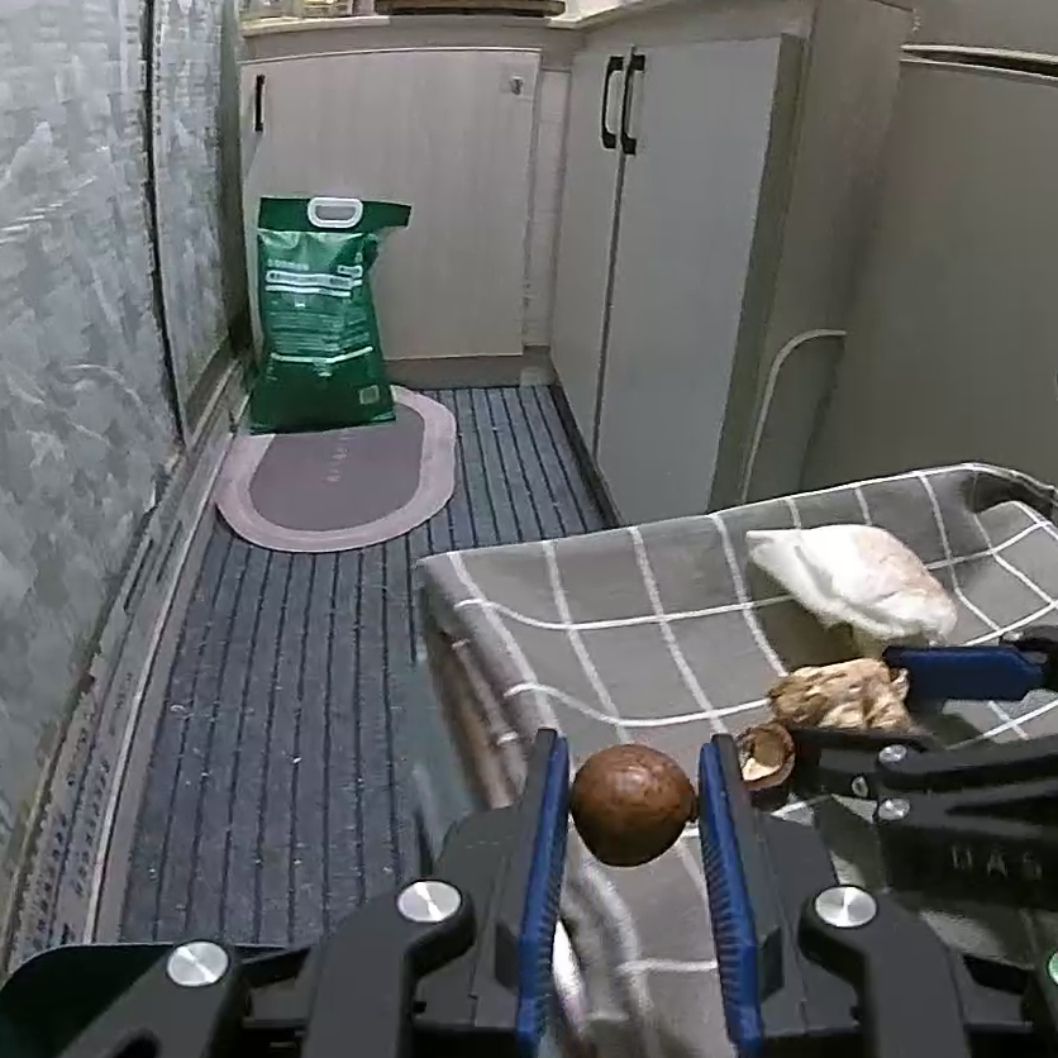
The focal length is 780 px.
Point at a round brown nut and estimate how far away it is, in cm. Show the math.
Location: (628, 796)
Edges: (586, 759), (671, 844)
Size in the image = √((671 − 586)² + (844 − 759)²) = 120 px
True size ≈ 2.0 cm
Depth = focal length × true size / size in the image = 780 × 2.0 / 120 = 13.0 cm
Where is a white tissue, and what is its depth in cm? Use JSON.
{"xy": [861, 580], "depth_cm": 25.0}
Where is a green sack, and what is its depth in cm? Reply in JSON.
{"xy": [319, 248], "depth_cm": 120.4}
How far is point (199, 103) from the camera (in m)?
0.98
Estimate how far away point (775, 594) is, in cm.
27.8
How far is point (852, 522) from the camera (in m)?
0.30
